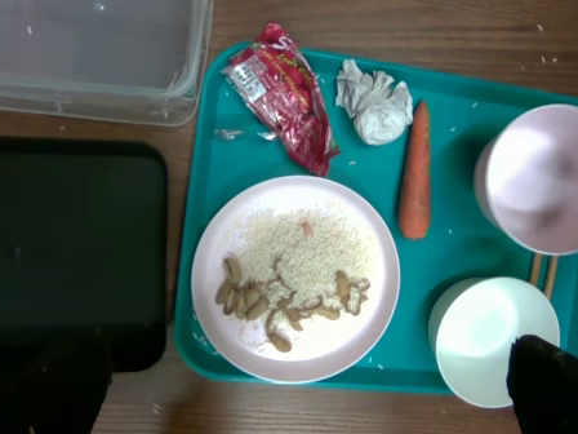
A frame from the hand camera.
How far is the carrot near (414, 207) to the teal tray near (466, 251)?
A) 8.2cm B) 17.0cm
A
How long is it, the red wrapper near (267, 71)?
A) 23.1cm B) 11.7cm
B
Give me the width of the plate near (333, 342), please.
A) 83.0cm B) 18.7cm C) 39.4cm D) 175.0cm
B
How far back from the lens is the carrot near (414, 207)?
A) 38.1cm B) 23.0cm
A
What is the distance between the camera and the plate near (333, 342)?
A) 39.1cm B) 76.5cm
A
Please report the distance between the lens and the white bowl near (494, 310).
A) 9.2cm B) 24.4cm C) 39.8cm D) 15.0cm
C
